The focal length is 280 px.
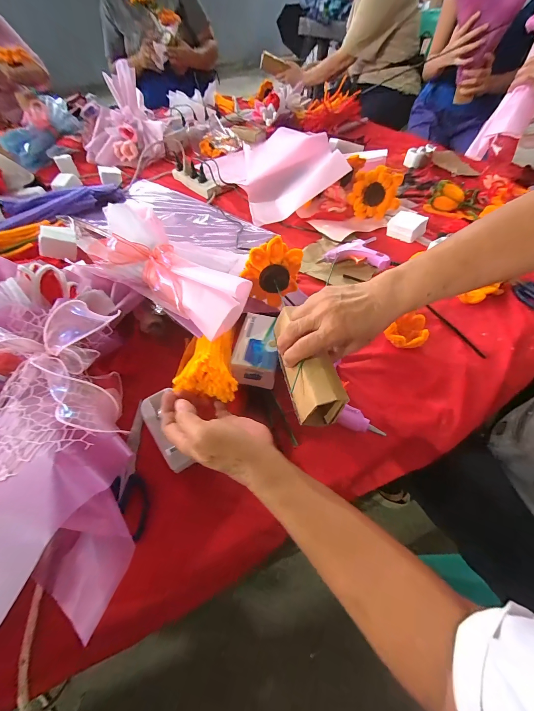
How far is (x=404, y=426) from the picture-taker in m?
0.385

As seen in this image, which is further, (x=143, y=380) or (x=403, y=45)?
(x=403, y=45)

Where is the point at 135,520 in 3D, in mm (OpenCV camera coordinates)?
(-149, 186, 315)

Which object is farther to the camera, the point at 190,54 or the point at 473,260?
the point at 190,54

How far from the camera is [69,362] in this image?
1.159 feet

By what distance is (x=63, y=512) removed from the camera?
0.753 feet

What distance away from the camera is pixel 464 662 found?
0.175 m

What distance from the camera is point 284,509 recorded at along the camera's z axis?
235 mm

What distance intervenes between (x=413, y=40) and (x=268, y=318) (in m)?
1.601

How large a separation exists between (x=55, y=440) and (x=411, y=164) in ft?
3.740

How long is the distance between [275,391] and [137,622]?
30.0 centimetres

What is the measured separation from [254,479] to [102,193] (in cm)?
87.0

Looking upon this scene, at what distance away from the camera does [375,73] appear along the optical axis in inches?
49.69

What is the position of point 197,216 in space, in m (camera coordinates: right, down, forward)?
(-0.179, -0.361, 0.724)

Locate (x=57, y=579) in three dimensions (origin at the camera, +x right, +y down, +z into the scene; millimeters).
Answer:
(-212, 227, 283)

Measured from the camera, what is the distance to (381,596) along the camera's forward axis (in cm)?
20.9

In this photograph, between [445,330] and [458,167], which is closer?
[445,330]

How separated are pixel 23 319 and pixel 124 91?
105.7 centimetres

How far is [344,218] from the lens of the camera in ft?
2.350

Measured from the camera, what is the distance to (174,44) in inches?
46.85

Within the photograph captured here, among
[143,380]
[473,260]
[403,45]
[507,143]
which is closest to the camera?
[473,260]

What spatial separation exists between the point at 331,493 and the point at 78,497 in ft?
0.748

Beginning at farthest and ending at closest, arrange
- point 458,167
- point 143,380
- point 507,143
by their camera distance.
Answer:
1. point 458,167
2. point 507,143
3. point 143,380
